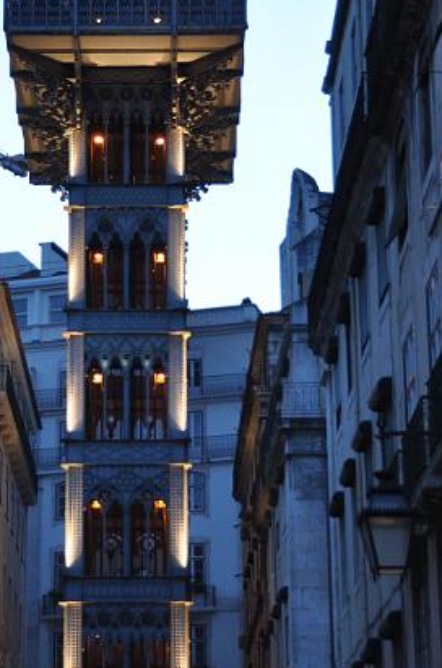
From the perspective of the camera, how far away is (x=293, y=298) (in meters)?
55.3

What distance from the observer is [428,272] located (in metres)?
26.0

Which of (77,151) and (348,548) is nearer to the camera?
(348,548)

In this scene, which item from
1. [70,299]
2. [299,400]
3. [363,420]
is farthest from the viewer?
[70,299]

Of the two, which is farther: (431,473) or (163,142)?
(163,142)

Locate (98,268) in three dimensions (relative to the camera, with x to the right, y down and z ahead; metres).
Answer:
(-3.82, -2.02, 65.57)

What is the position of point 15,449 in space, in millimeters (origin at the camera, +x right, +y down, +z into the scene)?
(-6969, 3912, 71486)

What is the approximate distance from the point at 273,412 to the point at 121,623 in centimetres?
1137

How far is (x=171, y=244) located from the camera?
6524 centimetres

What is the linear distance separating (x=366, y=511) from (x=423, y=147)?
7632 millimetres

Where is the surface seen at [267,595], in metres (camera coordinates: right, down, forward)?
(1.31, 7.40, 60.06)

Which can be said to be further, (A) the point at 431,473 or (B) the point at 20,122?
(B) the point at 20,122

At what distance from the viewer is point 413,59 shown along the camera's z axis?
88.8 ft

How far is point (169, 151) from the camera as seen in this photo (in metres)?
66.2

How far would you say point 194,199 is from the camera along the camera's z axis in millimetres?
69085

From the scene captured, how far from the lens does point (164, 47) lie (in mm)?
65394

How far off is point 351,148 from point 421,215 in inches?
214

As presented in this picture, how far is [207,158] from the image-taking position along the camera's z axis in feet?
230

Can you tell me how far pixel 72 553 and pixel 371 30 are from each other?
35737 mm

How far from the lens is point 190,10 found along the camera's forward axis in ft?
214

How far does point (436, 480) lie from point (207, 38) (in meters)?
43.3

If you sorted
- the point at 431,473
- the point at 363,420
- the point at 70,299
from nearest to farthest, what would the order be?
the point at 431,473
the point at 363,420
the point at 70,299

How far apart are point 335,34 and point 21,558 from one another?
4552cm
